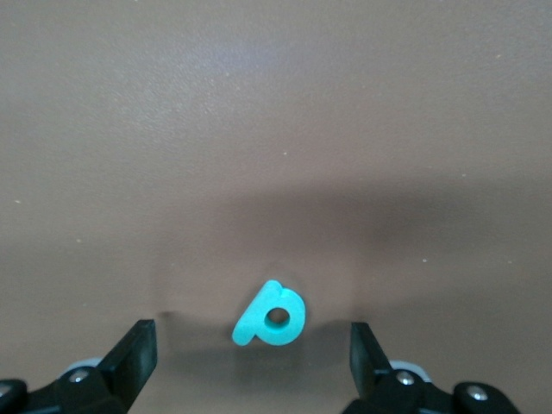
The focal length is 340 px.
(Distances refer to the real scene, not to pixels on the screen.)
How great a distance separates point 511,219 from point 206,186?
0.424 feet

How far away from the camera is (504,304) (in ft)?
0.48

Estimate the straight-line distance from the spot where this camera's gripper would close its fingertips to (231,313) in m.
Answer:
0.02

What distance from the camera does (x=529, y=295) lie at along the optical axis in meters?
0.14

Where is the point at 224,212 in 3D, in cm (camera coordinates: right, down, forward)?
(-2.3, 0.2, 14.5)

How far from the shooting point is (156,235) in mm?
149

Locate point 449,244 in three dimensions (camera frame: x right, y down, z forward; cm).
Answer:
(7.3, 1.5, 14.2)

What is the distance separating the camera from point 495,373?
0.15 meters

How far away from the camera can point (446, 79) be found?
0.430ft

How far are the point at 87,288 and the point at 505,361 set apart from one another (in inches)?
7.68

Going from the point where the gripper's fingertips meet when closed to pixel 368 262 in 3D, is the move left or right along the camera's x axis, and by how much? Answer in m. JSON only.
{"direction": "right", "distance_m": 0.050}

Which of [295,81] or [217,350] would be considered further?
[217,350]

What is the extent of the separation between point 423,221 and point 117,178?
5.25 inches

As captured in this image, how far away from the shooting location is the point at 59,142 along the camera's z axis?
0.474 feet

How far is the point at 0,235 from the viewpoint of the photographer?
6.03 inches

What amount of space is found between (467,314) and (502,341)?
21 mm

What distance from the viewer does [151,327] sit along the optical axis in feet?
0.47

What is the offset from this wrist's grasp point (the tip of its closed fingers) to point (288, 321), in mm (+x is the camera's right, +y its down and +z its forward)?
(15, -10, -17)

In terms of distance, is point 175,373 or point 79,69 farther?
point 175,373

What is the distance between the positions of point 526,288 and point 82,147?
202mm

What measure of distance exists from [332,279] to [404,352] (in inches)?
1.91

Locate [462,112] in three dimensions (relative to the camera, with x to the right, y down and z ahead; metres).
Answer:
(0.074, -0.038, 0.133)

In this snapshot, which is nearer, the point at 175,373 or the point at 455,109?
the point at 455,109

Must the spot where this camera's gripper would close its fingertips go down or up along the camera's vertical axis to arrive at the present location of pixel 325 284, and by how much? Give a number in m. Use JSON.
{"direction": "up", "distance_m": 0.026}

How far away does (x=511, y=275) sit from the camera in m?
0.14
